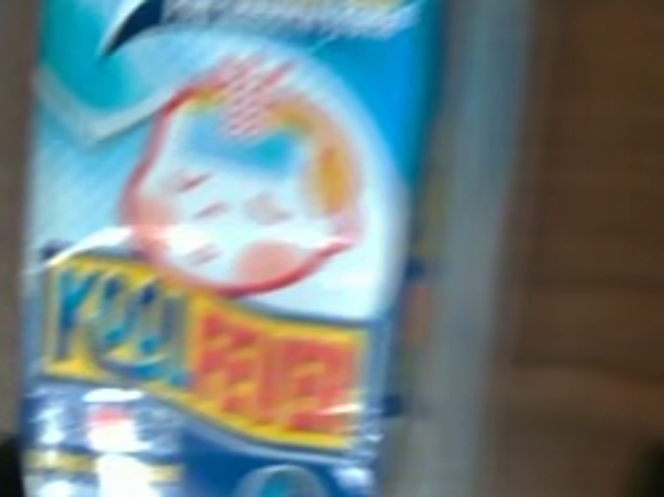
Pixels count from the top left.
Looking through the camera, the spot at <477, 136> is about 254 millimeters away.
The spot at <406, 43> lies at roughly 219 millimeters from the camera.
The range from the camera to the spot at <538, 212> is 258 millimeters.
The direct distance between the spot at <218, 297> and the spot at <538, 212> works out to 99 millimeters.
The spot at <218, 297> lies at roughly 234 millimeters from the camera.
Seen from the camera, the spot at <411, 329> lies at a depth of 267 millimeters.
